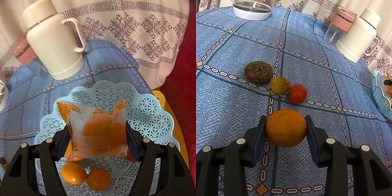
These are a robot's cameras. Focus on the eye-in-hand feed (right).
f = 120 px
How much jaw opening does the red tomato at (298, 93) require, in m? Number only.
0.025

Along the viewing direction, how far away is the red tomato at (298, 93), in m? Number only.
0.156

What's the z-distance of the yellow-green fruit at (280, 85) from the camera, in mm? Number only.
160

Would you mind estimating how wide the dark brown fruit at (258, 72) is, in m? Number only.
0.041

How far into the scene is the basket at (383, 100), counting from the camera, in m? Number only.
0.229

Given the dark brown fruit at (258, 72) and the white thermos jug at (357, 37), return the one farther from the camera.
white thermos jug

